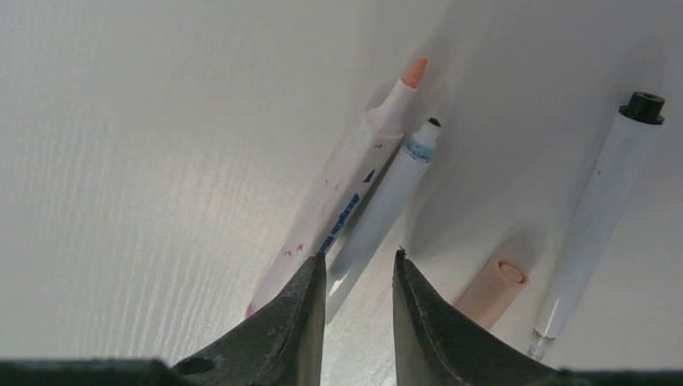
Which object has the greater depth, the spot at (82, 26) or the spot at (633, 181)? spot at (82, 26)
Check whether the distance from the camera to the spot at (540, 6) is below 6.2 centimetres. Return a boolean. False
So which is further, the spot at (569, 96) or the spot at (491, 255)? spot at (491, 255)
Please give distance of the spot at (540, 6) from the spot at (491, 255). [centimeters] 7
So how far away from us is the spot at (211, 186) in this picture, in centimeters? 16
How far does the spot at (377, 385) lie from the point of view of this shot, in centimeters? 18
